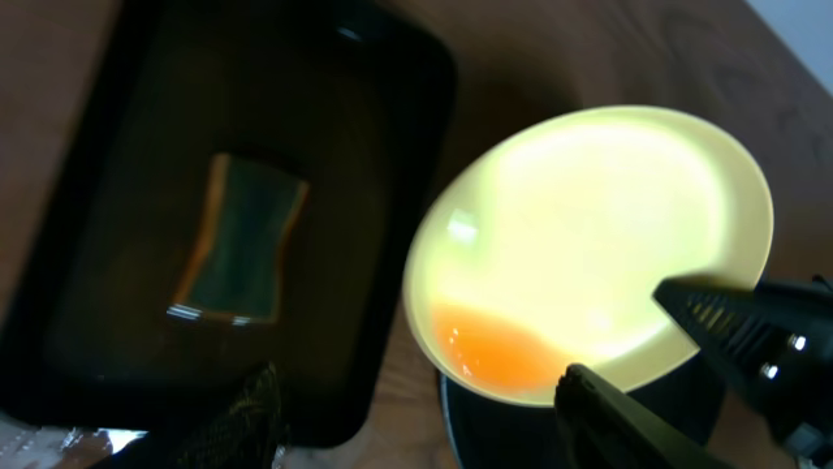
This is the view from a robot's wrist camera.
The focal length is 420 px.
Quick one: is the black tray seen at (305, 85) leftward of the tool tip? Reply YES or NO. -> YES
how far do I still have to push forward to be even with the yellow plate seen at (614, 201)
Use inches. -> approx. 5.3 in
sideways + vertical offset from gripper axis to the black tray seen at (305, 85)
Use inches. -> left 3.0 in, up 1.5 in
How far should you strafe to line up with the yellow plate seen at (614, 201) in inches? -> right 4.0 in
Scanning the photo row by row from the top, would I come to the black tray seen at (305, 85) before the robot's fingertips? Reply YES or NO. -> YES
